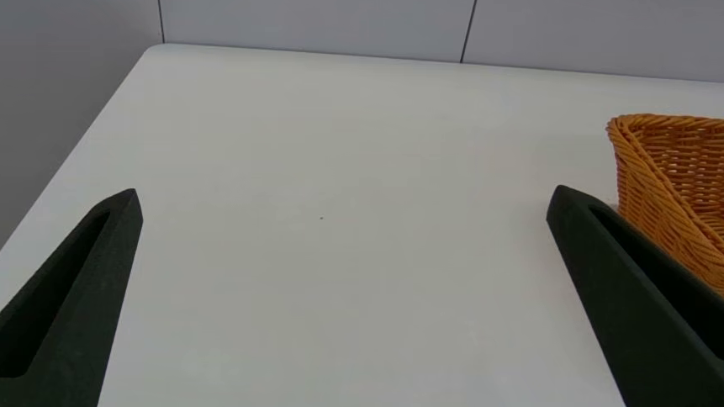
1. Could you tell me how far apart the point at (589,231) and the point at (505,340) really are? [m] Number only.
0.284
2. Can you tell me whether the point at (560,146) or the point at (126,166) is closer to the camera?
point at (126,166)
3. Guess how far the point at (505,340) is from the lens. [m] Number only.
0.374
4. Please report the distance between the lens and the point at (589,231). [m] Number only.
0.109
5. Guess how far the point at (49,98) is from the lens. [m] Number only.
0.718
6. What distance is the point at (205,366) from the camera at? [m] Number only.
0.320
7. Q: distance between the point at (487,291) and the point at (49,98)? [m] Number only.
0.644
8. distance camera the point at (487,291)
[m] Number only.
0.408
